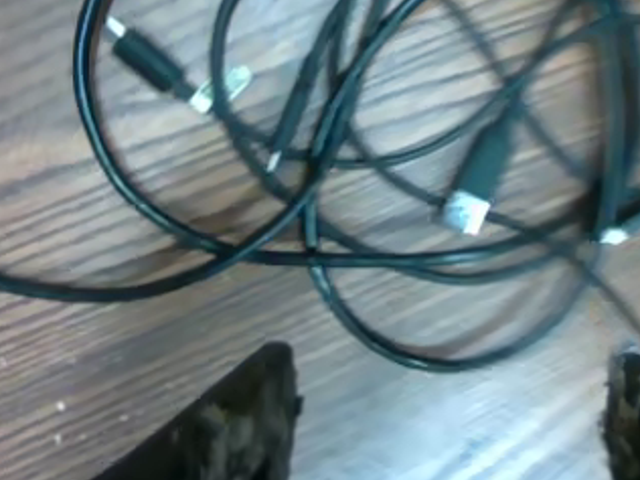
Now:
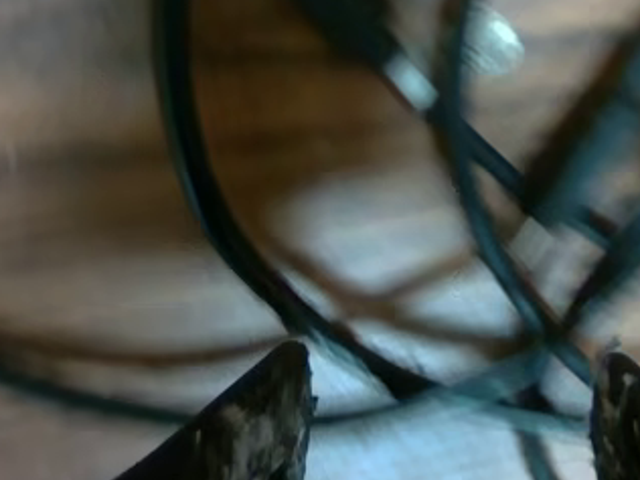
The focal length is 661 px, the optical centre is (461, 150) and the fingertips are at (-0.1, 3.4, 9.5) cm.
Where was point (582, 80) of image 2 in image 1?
[289, 84]
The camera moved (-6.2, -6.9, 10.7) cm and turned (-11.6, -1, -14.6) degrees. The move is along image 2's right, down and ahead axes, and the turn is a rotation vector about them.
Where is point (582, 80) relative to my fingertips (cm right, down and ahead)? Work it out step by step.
Same point in image 1: (289, 84)
Lens distortion: small
Corrected for the turn = (289, 84) rotated by (11.6, 1, 14.6) degrees = (334, -96)
Disparity in x = 334 - 582 = -248 px
Pixels from centre = 334 - 461 = -127 px
Depth = (focal length × move right - pixels from centre × move ahead) / disparity = (661 × (-6.2) - (-127) × 10.7) / (-248) = (-4098.2 - (-1358.9)) / (-248) = -2739.3 / (-248) = 11.0 cm
Right of the camera = (x - centre x) × depth / focal length = (582 - 461) × 11.0 / 661 = 2.0 cm
Down from the camera = (y - centre y) × depth / focal length = (80 - 150) × 11.0 / 661 = -1.2 cm
Offset = (right, down, depth) - fingertips = (2.0, -1.2, 11.0) - (-0.1, 3.4, 9.5) = (2.1, -4.6, 1.5) cm
Between the fingers? no
